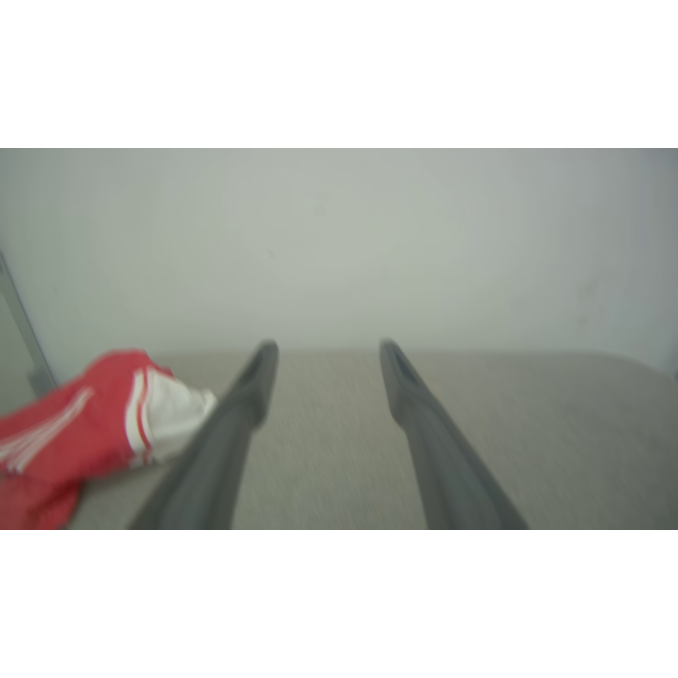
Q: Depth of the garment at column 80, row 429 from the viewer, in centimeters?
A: 22.3 cm
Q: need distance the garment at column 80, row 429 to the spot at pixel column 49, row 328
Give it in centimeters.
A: 61.5 cm
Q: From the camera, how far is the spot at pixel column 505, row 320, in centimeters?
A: 67.8 cm
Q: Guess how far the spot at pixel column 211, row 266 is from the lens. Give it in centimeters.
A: 57.4 cm
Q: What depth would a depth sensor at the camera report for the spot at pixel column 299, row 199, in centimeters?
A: 53.8 cm
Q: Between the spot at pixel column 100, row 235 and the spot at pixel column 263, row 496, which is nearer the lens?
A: the spot at pixel column 263, row 496
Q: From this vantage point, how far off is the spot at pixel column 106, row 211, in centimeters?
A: 51.7 cm
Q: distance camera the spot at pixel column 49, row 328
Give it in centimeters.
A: 60.3 cm
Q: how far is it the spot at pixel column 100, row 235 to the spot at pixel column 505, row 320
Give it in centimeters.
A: 98.3 cm
